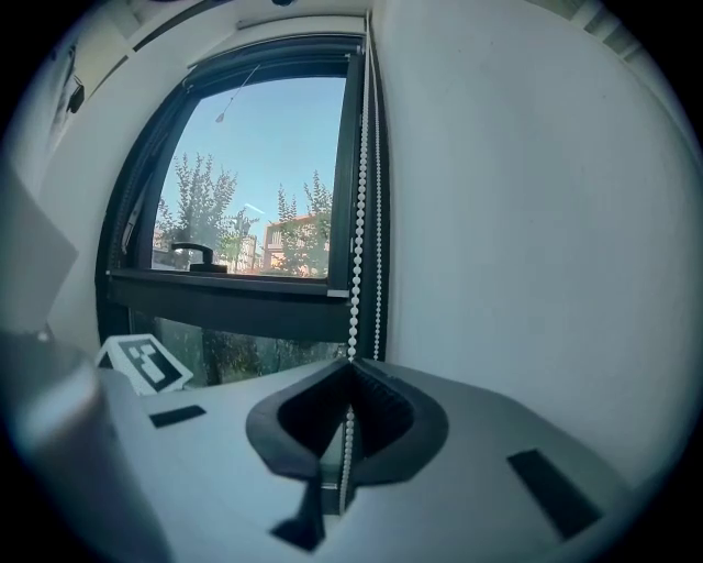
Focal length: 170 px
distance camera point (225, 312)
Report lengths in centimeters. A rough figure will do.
24 centimeters.
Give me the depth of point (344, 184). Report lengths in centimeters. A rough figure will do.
25 centimeters.
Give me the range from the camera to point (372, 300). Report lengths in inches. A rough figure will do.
8 inches.
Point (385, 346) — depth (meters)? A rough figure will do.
0.21 meters.
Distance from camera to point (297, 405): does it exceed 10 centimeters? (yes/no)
No.
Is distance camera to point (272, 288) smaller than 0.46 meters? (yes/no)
Yes.
